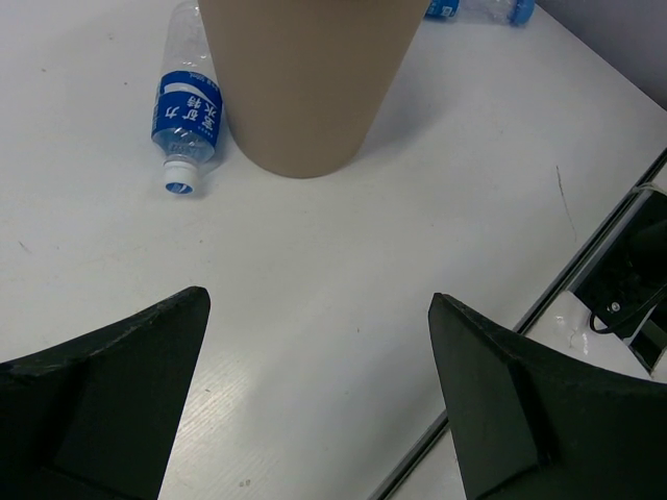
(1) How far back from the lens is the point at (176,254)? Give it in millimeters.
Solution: I'd say 397 millimeters.
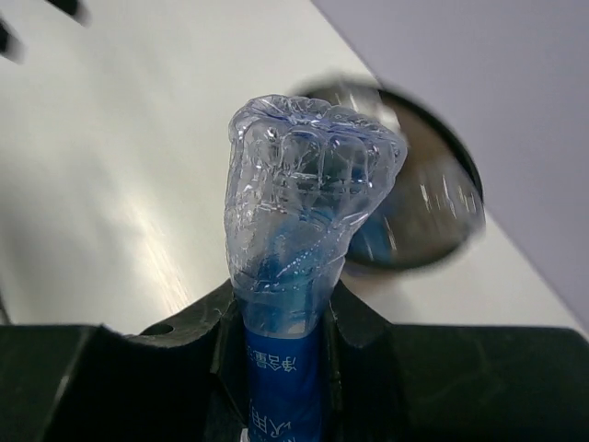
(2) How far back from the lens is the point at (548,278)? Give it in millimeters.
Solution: I'd say 609 millimeters.
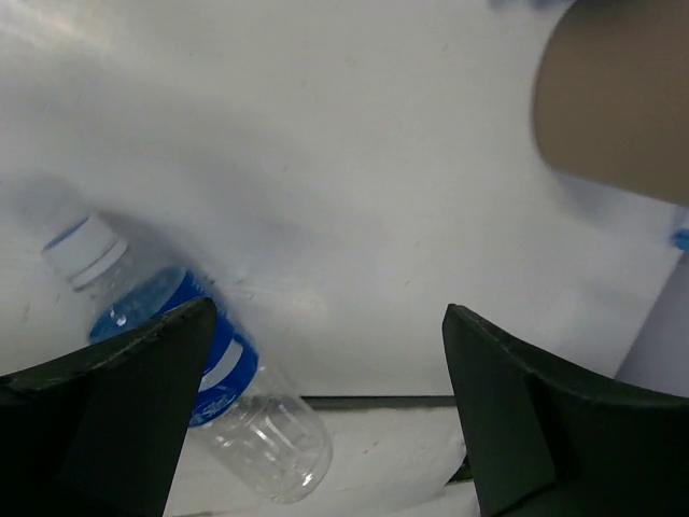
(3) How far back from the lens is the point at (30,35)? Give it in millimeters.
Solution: I'd say 180 millimeters.
